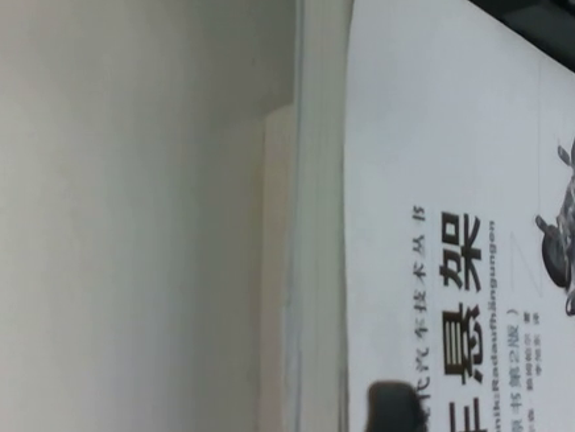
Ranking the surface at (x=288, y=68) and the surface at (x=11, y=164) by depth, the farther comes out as the surface at (x=288, y=68).
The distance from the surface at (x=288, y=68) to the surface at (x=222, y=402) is 5 inches.
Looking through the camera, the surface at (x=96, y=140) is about 10 inches away.
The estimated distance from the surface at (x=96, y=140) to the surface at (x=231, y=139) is 2 inches.
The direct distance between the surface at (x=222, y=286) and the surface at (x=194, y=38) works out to 3 inches.
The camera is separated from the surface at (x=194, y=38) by 11 inches.
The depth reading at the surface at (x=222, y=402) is 11 inches.
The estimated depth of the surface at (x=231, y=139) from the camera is 12 inches.
